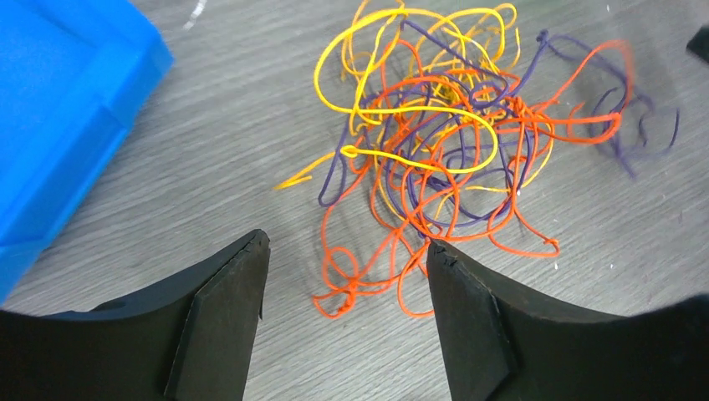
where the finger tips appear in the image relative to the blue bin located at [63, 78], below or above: below
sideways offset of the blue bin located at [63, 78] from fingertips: left: 15.6 cm
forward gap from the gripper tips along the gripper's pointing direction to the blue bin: 9.6 cm
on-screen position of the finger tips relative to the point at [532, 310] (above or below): above
